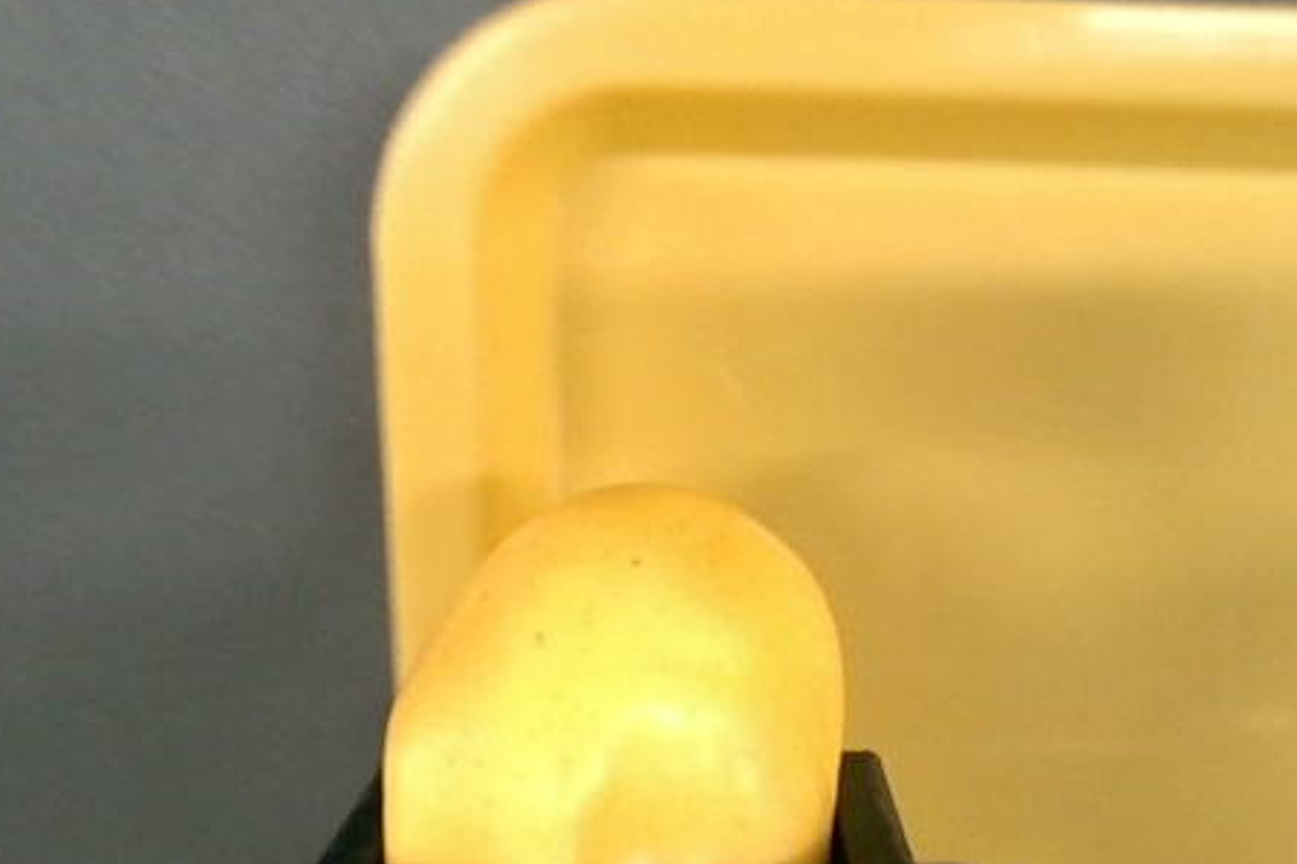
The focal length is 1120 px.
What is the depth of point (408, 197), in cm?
16.1
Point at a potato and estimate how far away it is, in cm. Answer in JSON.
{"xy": [619, 813], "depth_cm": 12.0}
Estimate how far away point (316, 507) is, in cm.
19.9
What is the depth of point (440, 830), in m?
0.123
